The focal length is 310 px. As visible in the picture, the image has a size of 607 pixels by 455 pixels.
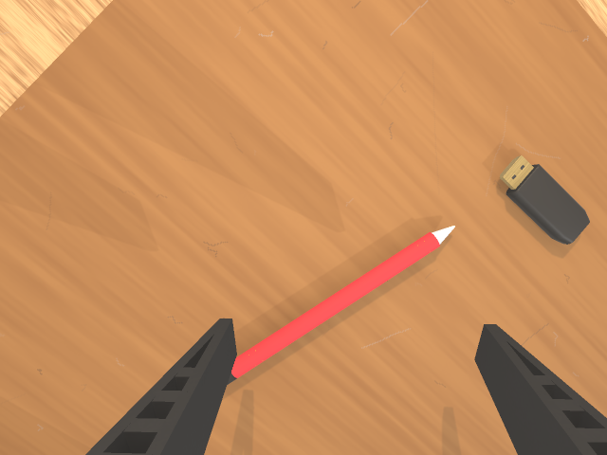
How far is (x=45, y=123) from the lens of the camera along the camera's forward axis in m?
0.147

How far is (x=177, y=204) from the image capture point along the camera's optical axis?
15.0 centimetres

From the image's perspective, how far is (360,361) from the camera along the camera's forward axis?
15.5 centimetres

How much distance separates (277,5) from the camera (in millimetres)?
143

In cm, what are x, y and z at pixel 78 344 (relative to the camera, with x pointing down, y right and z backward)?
(5.4, -10.2, -15.4)

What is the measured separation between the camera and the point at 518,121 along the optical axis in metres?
0.146

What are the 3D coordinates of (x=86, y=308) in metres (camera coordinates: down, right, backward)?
(0.037, -0.098, -0.153)

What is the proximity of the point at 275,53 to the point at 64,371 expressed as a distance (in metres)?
0.176

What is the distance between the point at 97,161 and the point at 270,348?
114 mm

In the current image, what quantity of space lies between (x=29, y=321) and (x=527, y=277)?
240 mm

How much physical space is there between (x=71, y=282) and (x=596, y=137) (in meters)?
0.264

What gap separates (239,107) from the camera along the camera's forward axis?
14.6 centimetres

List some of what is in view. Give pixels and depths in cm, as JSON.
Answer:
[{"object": "pen", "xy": [337, 302], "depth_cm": 14.5}, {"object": "plug", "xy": [544, 200], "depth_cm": 14.0}]

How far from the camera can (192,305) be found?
0.153 metres

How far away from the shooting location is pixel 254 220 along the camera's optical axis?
0.150 m
